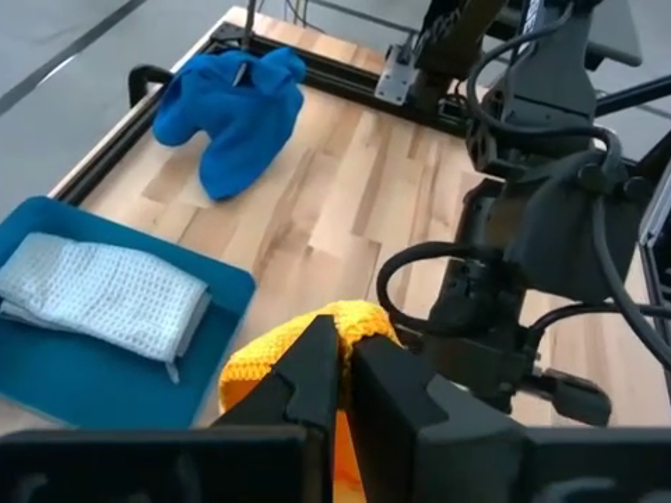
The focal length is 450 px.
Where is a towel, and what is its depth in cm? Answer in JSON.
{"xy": [245, 112], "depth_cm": 55.1}
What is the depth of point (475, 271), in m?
0.286
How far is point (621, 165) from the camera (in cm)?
22.7
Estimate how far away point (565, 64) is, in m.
0.303
